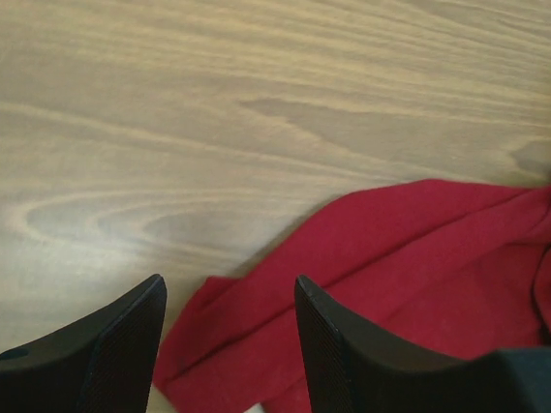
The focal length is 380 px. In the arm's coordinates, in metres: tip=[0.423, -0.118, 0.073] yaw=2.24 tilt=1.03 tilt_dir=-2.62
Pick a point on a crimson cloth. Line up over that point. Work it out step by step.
Crimson cloth: at (442, 261)
Where the gripper would land: (210, 285)
Error right in the image ≈ 0.127 m
Error up in the image ≈ 0.013 m
Image right, in the arm's axes = (cos(yaw), sin(yaw)) = (cos(2.24), sin(2.24)) = (-0.620, 0.784)
Image up, in the arm's axes = (-sin(yaw), cos(yaw)) = (-0.784, -0.620)
Move = error right × image right + error up × image up = 0.127 × (-0.620, 0.784) + 0.013 × (-0.784, -0.620) = (-0.089, 0.092) m
Goal = tip + move = (0.423, -0.118) + (-0.089, 0.092) = (0.334, -0.026) m
Length of the move = √((-0.089)² + 0.092²) = 0.128 m
Lined up before moving (within 0.02 m)? 0.128 ≥ 0.02, so no
